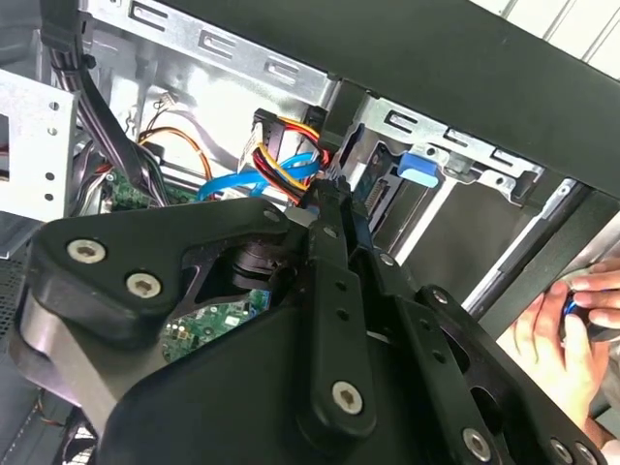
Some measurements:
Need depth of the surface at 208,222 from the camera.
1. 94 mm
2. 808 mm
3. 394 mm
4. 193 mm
1.
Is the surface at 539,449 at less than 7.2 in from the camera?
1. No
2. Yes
2.
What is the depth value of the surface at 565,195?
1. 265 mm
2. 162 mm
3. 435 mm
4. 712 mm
2.
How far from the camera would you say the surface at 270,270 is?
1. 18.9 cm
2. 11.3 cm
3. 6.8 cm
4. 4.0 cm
2.
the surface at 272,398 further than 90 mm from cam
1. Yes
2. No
2.
